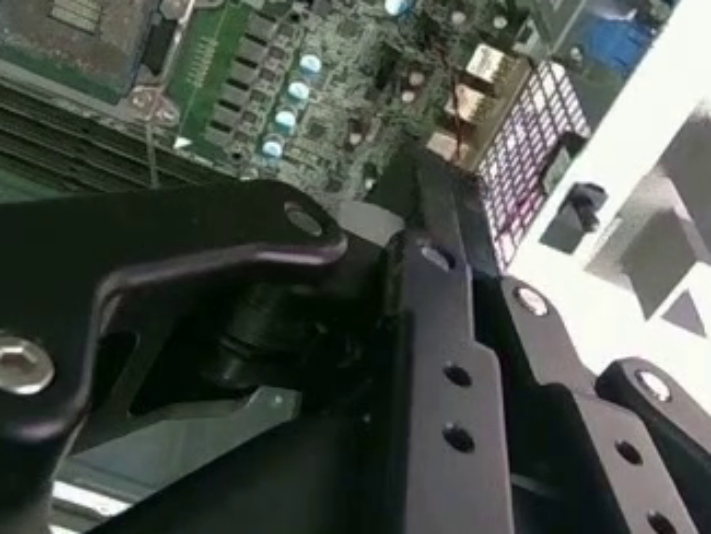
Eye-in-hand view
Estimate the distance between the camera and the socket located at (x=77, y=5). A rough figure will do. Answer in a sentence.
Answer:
The camera is separated from the socket located at (x=77, y=5) by 34 centimeters.
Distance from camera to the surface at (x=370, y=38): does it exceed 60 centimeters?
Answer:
no
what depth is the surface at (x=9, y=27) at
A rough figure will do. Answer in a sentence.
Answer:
The photo places the surface at (x=9, y=27) at a depth of 34 centimeters.
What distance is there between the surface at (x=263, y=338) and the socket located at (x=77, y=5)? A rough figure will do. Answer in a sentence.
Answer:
A string stretched from the surface at (x=263, y=338) to the socket located at (x=77, y=5) would measure 27 centimeters.
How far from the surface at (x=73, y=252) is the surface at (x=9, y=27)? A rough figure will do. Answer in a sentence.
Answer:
The direct distance between the surface at (x=9, y=27) and the surface at (x=73, y=252) works out to 29 centimeters.
